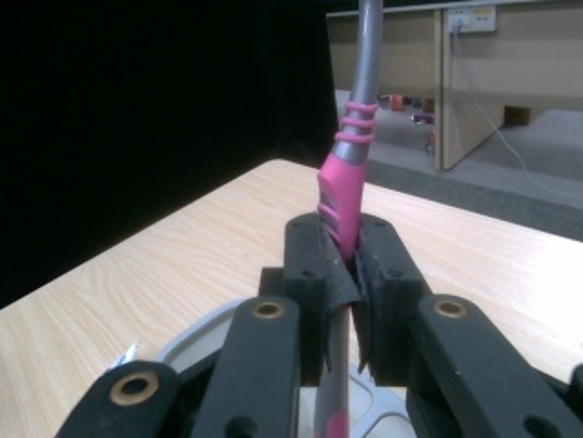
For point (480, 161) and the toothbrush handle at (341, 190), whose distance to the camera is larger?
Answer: Point (480, 161).
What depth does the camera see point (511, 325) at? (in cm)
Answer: 32.1 cm.
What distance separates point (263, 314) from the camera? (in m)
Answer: 0.068 m.
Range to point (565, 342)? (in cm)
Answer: 30.0 cm.
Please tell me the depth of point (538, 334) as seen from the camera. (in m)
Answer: 0.309 m.
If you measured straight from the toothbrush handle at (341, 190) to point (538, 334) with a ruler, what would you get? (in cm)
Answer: 30.3 cm.
